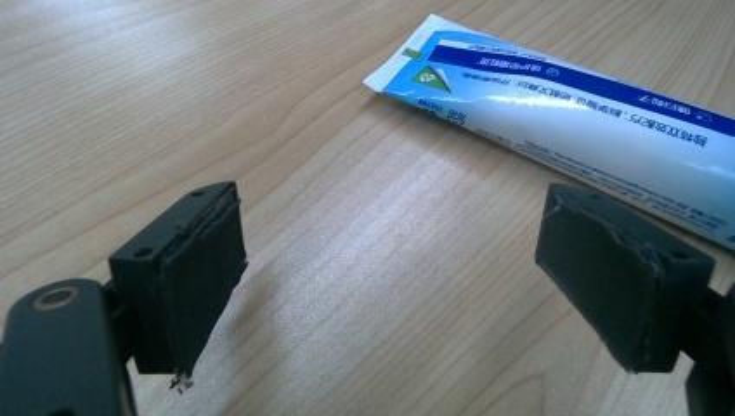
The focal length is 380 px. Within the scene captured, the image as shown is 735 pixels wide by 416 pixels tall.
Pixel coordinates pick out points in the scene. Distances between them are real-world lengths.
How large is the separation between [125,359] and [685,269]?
0.098m

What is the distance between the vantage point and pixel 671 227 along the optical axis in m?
0.137

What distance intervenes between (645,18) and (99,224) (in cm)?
27.1

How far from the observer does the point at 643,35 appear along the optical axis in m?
0.192

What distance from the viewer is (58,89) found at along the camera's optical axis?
0.150 metres

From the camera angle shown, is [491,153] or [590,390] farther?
[491,153]

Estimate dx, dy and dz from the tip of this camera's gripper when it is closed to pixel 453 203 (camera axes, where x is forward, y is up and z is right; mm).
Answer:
(25, 4, 21)

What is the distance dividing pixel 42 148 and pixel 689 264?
0.190 meters

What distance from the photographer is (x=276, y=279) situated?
119mm

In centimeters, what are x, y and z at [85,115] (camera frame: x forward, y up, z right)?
(14.4, 3.6, -10.9)

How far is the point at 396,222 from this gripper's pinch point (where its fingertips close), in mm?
20

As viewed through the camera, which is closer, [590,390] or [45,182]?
[590,390]

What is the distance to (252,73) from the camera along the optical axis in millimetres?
161

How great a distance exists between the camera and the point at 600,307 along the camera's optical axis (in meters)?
0.077

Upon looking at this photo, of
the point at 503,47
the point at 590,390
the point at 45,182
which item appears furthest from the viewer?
the point at 503,47

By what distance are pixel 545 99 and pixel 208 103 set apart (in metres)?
0.127

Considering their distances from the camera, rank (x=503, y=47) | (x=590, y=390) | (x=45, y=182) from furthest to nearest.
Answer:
(x=503, y=47) → (x=45, y=182) → (x=590, y=390)

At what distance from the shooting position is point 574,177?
0.139 meters

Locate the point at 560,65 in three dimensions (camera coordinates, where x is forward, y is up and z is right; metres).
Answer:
(0.138, 0.053, 0.071)

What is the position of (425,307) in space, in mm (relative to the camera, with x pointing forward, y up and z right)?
(118, -31, 18)

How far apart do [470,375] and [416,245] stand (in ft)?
0.141

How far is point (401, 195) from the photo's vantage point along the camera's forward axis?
0.137 meters

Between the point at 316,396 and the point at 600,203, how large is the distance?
87 millimetres

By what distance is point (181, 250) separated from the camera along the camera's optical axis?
0.232ft

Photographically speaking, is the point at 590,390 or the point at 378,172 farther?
the point at 378,172

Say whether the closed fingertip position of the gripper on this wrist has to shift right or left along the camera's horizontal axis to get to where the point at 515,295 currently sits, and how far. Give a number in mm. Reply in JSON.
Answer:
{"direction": "right", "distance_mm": 38}

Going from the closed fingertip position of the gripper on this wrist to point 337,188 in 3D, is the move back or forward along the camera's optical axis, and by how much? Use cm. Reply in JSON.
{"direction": "forward", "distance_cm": 2.5}
